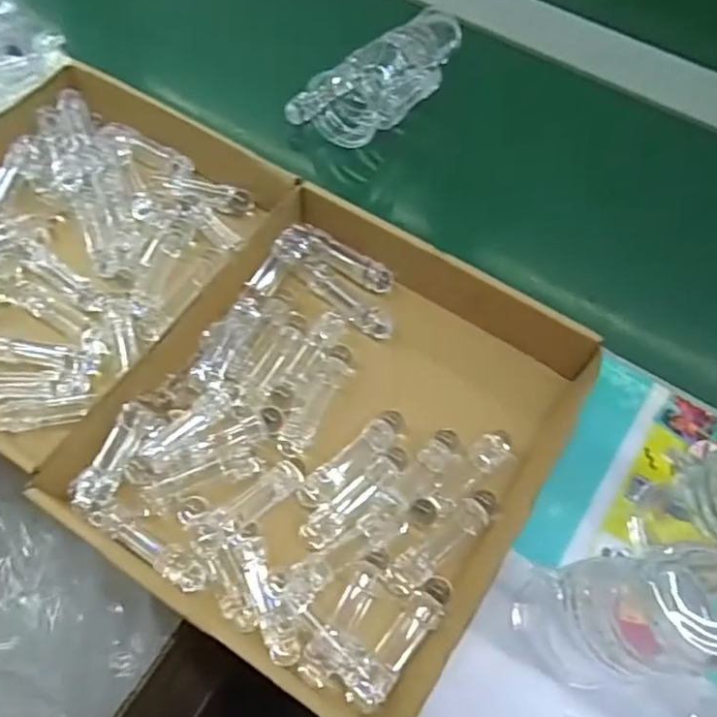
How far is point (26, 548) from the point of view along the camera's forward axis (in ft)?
1.866

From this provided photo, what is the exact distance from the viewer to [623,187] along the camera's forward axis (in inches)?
36.78

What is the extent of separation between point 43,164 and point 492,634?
541 millimetres

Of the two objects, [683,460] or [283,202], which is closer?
[683,460]

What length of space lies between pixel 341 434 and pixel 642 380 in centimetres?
24.4

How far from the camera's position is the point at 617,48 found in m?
0.989

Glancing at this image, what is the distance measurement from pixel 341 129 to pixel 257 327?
0.239 m

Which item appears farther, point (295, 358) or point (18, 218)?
point (18, 218)

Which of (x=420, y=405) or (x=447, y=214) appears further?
(x=447, y=214)

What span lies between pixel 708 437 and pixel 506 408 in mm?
155

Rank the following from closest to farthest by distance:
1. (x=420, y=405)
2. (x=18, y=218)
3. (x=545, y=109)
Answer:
(x=420, y=405) → (x=18, y=218) → (x=545, y=109)

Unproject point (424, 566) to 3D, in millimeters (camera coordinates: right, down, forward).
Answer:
(46, 144, 427)

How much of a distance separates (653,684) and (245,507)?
288 millimetres

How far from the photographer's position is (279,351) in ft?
1.611

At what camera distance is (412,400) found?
500mm

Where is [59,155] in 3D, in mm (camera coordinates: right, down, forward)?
(-267, -181, 557)

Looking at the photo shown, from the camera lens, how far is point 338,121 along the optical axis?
0.611 m

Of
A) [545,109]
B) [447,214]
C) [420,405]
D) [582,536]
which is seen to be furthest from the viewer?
[447,214]

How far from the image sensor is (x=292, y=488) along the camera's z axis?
442 millimetres

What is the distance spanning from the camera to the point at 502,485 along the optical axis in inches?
17.80

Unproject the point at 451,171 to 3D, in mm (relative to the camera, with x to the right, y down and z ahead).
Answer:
(164, -332, 1118)

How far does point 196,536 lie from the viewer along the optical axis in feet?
1.377

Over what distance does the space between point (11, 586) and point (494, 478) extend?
1.456ft
